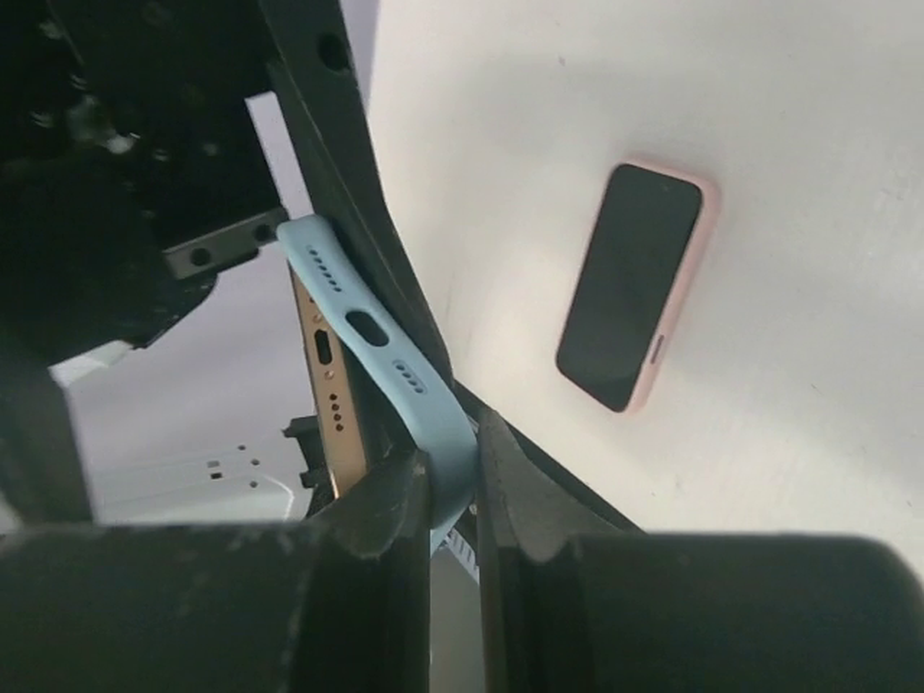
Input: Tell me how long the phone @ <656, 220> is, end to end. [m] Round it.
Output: Around 0.15 meters, longest side.
